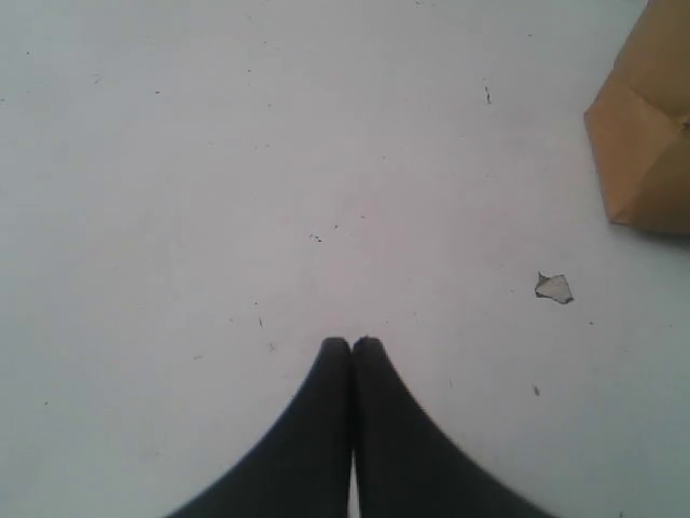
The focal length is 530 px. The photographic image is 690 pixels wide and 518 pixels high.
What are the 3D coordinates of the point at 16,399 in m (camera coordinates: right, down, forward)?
(-0.153, 0.077, 0.251)

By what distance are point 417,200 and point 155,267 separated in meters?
0.18

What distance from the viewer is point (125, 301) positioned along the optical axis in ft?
0.97

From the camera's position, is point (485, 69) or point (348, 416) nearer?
point (348, 416)

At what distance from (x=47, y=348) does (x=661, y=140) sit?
33.6 centimetres

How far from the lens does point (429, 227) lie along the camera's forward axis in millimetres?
353

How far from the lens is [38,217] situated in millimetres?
336

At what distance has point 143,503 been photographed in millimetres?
221

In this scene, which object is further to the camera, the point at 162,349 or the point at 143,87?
the point at 143,87

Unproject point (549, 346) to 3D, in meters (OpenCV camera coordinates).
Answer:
(0.112, 0.061, 0.289)

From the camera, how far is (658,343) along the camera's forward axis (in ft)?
0.97

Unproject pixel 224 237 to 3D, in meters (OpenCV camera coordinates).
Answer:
(-0.074, 0.002, 0.332)

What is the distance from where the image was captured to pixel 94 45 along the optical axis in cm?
49.7

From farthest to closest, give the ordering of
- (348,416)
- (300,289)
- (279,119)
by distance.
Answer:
(279,119), (300,289), (348,416)

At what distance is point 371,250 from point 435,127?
0.15 m

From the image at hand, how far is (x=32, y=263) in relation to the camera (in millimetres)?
309

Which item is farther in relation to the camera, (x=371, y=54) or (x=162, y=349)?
(x=371, y=54)

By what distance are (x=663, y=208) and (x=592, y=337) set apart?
89mm

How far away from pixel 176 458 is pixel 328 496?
198 mm

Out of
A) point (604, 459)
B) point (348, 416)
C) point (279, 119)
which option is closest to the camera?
point (348, 416)

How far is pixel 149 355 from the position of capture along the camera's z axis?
27.1cm

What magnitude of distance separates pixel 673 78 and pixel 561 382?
0.17 m

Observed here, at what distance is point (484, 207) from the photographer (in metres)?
0.37
